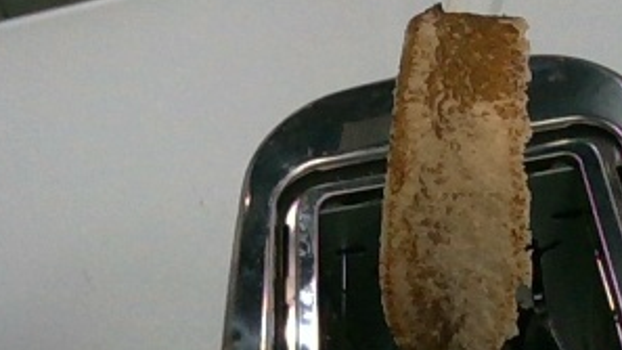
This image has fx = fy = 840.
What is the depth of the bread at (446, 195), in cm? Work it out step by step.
True span ≈ 1.5 cm
Endpoints: (386, 195), (526, 195)
Span in the image = 526 − 386 = 140 px
Depth = focal length × true span ÷ span in the image = 840 × 1.5 ÷ 140 = 9.0 cm
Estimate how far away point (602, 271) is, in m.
0.253
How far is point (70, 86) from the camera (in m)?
0.668
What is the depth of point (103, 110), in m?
0.642
